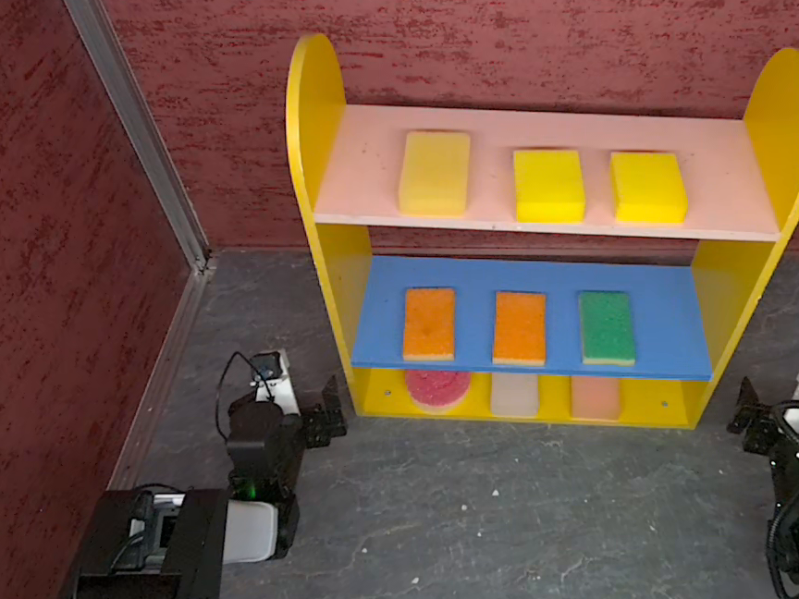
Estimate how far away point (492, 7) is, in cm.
90.9
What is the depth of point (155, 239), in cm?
114.8
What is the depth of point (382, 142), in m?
0.777
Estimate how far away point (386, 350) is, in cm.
91.2
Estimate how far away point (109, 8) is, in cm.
92.7
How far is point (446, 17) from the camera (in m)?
0.920
